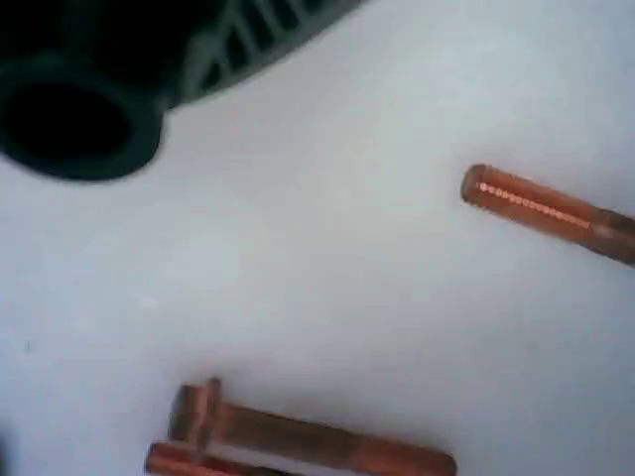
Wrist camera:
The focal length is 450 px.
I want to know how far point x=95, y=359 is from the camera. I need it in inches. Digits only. 5.0
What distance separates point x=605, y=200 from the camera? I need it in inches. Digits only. 4.7
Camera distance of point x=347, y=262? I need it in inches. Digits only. 4.8
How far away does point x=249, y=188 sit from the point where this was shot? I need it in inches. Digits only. 4.5
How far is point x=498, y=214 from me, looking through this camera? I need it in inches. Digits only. 4.4
